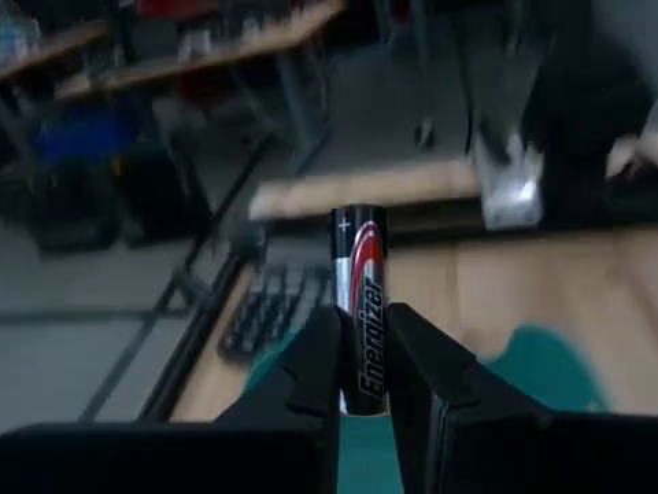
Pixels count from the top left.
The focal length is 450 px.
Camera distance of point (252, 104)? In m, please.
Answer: 2.778 m
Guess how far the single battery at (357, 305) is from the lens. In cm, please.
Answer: 10.2 cm
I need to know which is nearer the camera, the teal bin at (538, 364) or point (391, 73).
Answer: the teal bin at (538, 364)
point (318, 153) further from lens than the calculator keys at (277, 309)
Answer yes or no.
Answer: yes
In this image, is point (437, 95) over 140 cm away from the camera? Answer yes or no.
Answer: yes
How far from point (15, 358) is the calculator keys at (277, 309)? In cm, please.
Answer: 201.9 cm
